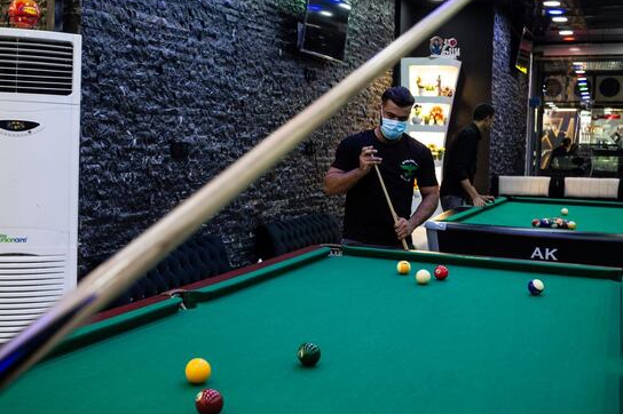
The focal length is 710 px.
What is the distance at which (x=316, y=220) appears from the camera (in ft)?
21.2

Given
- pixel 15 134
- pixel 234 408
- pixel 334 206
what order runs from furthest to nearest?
pixel 334 206, pixel 15 134, pixel 234 408

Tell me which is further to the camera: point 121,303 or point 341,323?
point 121,303

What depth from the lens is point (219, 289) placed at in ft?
7.68

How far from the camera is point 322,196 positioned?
687 centimetres

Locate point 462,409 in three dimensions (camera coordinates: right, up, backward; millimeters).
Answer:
(298, -404, -1424)

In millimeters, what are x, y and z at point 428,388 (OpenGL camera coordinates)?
(253, -393, -1547)

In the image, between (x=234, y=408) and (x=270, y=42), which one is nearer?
(x=234, y=408)

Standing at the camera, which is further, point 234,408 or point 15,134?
point 15,134

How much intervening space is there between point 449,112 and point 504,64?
192cm

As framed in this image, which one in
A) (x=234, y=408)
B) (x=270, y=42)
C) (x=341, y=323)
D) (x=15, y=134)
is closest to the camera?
(x=234, y=408)

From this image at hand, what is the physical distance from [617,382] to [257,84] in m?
4.32

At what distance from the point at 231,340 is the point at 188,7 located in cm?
332

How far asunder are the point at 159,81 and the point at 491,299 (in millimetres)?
2728

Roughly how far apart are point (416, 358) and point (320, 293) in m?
0.75

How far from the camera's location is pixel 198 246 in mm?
4638

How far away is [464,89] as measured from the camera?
30.9 feet

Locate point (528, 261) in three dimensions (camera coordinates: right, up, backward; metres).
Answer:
(0.91, -0.23, -3.04)

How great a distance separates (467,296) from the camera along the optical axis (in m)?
2.50

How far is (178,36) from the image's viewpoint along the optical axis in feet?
15.0

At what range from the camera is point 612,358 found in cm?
181

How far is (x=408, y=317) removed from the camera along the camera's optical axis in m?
2.18

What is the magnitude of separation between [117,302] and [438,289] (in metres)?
1.17
